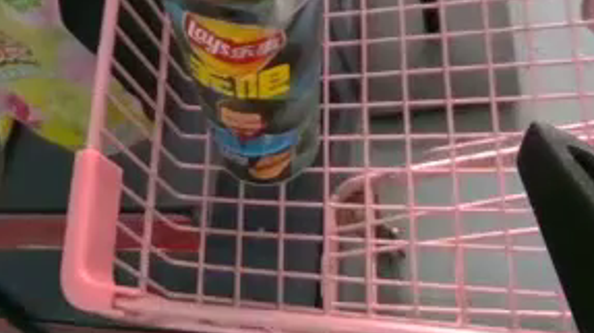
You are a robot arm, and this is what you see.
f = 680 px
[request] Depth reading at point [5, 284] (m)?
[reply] 1.020 m
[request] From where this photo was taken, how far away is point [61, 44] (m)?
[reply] 0.443 m
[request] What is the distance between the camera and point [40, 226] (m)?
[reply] 0.586 m
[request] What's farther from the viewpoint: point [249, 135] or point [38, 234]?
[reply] point [38, 234]
